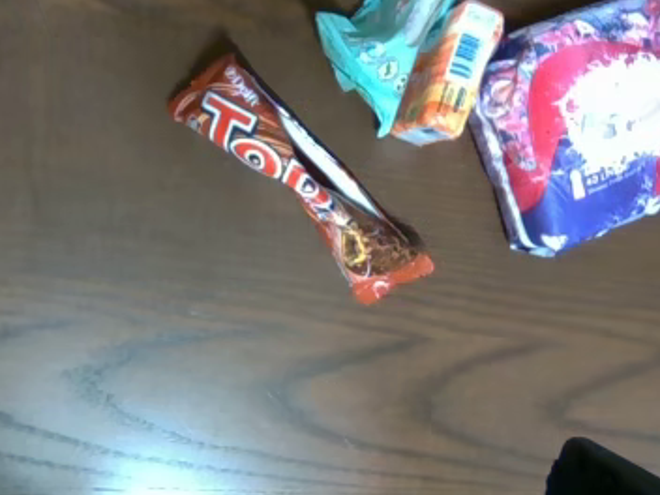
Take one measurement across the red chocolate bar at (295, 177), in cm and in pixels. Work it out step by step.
Real size ≈ 16.5 cm
Opposite edges: (197, 79), (400, 282)
Apparent size = √((400 - 197)² + (282 - 79)²) = 287 px
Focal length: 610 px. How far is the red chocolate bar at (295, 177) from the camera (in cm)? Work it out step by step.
Depth = focal length × real size / apparent size = 610 × 16.5 / 287 = 35.1 cm
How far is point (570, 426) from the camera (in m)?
0.408
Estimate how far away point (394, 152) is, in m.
0.382
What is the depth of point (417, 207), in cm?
38.5
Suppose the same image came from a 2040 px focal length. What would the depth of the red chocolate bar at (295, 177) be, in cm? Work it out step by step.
Depth = focal length × real size / apparent size = 2040 × 16.5 / 287 = 117.3 cm
